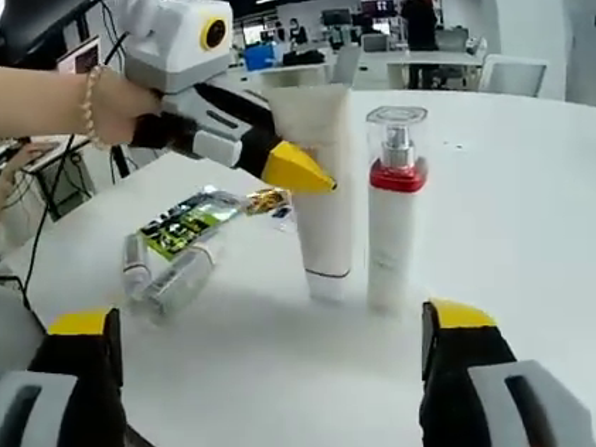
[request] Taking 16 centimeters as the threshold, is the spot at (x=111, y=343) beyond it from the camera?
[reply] No.
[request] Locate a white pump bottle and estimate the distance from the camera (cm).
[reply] (x=391, y=210), 19.9 centimeters
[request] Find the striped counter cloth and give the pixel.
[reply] Not found.
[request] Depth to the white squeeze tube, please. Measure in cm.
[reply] Approximately 22.0 centimeters.
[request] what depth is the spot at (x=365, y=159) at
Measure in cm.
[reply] Approximately 53.0 centimeters.
